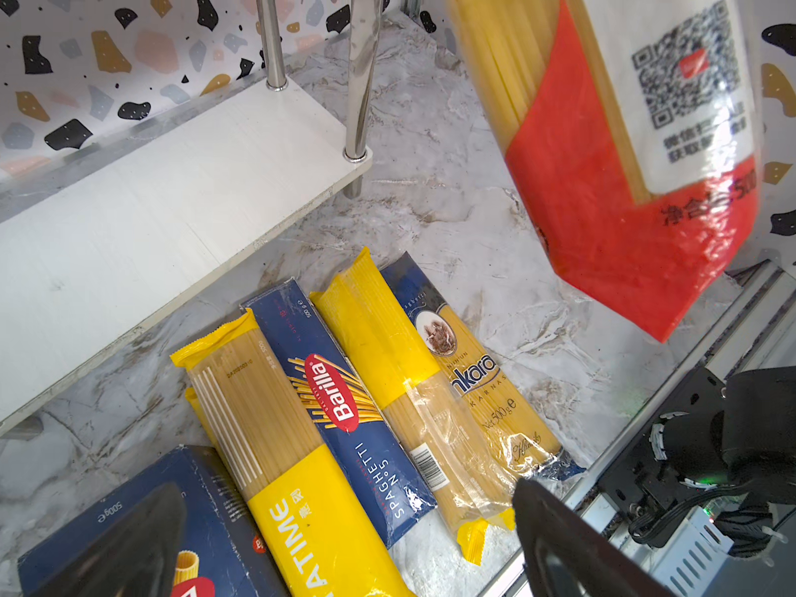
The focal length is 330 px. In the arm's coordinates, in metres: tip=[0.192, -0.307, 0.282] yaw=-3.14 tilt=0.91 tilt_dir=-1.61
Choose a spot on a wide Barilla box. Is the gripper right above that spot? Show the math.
Wide Barilla box: pixel (393, 494)
Spot straight below the gripper: (336, 486)
Gap right in the image ≈ 0.052 m
Gap up in the image ≈ -0.007 m
Image right, in the arm's axes = (cos(yaw), sin(yaw)) = (cos(-3.14), sin(-3.14)) = (-1.000, -0.002)
Image up, in the arm's axes = (-sin(yaw), cos(yaw)) = (0.002, -1.000)
Move = gap right × image right + gap up × image up = 0.052 × (-1.000, -0.002) + (-0.007) × (0.002, -1.000) = (-0.052, 0.007) m
New position = tip + move = (0.192, -0.307) + (-0.052, 0.007) = (0.140, -0.300) m
Distance to move = √((-0.052)² + 0.007²) = 0.052 m
Lined up (within 0.02 m)? 0.052 ≥ 0.02, so no
